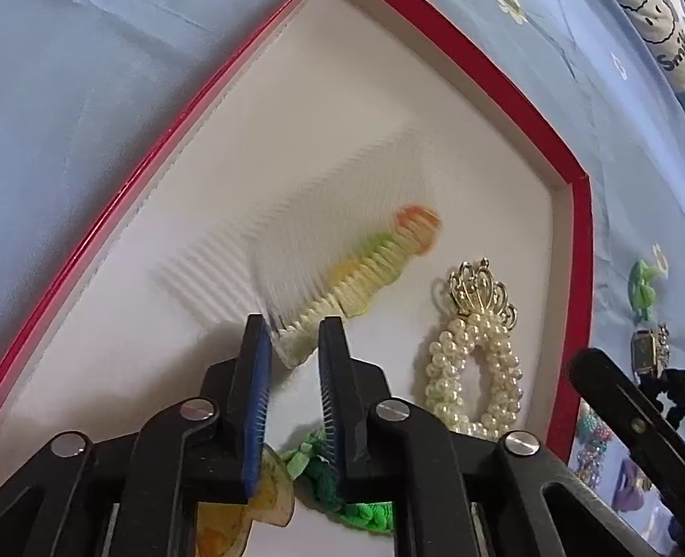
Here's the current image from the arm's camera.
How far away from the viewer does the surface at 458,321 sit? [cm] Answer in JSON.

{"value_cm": 17.3}

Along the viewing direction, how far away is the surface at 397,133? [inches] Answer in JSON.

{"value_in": 7.4}

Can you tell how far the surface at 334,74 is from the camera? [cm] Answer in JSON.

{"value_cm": 17.4}

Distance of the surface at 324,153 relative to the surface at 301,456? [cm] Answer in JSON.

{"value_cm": 11.1}

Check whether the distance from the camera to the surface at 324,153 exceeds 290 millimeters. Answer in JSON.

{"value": false}

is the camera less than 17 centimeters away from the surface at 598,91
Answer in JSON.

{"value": false}

